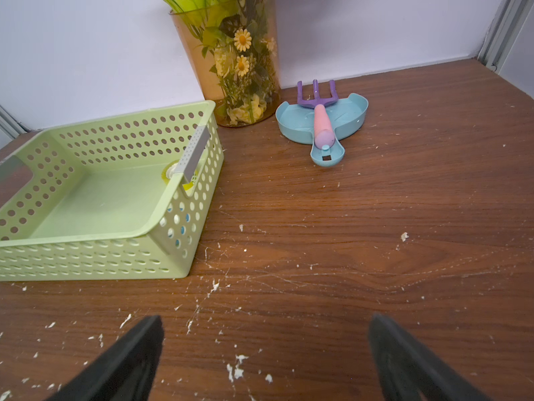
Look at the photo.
> How far left or right of the fingertips is the light green storage box seen at (x=98, y=219)? Answer in inches.
It's 9 in to the left.
> Given the gripper's current pointing direction, how far ahead of the fingertips is the light green storage box seen at (x=98, y=219)? Answer in inches.
Still 9 in.
